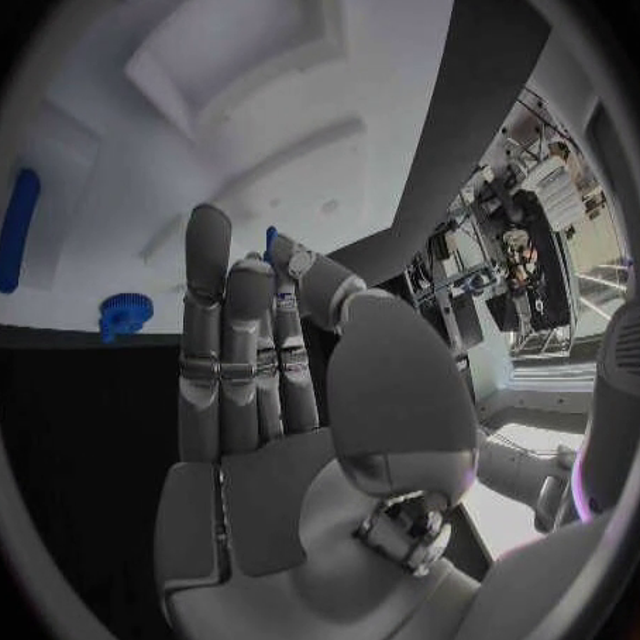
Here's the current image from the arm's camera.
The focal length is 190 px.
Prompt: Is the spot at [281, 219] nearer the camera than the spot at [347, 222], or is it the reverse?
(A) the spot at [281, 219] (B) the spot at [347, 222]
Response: (A) the spot at [281, 219]

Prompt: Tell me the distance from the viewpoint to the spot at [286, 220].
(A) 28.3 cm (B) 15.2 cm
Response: (B) 15.2 cm

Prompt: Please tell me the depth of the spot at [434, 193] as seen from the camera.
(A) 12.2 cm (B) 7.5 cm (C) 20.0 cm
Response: (C) 20.0 cm

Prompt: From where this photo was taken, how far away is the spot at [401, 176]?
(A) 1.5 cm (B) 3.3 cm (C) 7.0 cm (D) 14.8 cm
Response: (D) 14.8 cm

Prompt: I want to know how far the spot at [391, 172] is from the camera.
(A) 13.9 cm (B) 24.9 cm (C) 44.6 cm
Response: (A) 13.9 cm

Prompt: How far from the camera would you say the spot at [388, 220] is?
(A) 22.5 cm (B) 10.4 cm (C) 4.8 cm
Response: (A) 22.5 cm

